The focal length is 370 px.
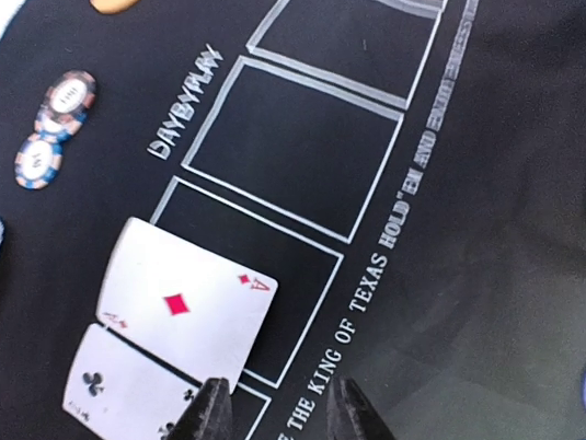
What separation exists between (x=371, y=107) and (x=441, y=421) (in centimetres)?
16.0

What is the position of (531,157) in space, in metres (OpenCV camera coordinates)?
(0.127, -0.032, 0.168)

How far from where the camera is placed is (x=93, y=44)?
218 mm

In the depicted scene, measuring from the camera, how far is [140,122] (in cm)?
19.9

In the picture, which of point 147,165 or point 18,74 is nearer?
point 147,165

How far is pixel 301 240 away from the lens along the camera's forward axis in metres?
0.176

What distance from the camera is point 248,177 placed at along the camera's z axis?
18.5 centimetres

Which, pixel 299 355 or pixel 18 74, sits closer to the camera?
pixel 299 355

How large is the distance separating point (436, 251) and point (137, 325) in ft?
0.500

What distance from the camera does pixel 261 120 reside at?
190 mm

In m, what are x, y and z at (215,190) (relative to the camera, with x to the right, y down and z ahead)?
(-0.039, -0.015, 0.186)

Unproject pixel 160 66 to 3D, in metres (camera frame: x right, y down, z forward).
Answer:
(-0.081, -0.094, 0.205)

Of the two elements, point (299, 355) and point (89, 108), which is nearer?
point (299, 355)

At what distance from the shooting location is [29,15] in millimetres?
238

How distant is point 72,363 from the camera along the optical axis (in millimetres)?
177

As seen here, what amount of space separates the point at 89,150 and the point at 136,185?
45mm

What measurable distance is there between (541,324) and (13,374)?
1.008 feet

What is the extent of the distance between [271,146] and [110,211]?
97mm

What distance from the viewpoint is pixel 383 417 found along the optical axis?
0.155 metres

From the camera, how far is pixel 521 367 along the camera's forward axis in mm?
151

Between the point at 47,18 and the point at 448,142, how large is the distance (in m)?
0.317
